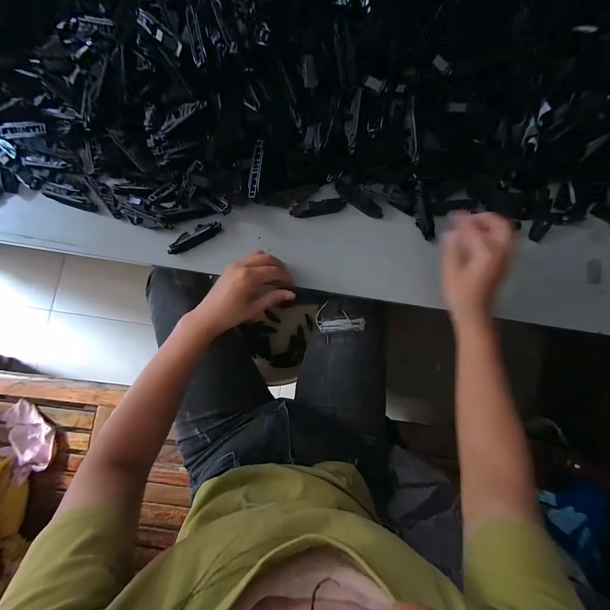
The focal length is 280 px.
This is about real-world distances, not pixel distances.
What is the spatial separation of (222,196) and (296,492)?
39.4 centimetres

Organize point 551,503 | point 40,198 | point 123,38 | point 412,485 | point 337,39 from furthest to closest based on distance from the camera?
point 551,503 > point 412,485 > point 40,198 > point 123,38 > point 337,39

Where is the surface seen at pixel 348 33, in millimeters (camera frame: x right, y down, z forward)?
(52, -329, 344)

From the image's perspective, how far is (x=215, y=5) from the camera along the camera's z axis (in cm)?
36.1

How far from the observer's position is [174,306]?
500 mm

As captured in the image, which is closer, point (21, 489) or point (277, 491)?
point (277, 491)

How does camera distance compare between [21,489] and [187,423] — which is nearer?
[187,423]

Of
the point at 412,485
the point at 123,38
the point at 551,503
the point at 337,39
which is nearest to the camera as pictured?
the point at 337,39

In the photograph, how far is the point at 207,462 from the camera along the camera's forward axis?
0.456m

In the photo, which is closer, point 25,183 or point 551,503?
point 25,183

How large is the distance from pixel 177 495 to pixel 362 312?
22.47 inches

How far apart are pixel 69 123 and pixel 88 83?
0.059m

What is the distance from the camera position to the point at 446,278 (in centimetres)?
35.9

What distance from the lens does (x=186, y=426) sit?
47.2 centimetres

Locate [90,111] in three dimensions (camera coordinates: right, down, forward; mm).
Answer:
(-294, -265, 388)

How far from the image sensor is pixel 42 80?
0.392m

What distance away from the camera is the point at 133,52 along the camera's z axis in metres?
0.378

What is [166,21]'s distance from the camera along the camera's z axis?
363 mm

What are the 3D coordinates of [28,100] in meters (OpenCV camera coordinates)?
(-0.386, -0.286, 0.396)

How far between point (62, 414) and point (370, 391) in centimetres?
68.8

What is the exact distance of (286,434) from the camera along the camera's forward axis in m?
0.405

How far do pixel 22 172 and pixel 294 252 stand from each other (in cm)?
41.0

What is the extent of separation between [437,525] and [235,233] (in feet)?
1.877
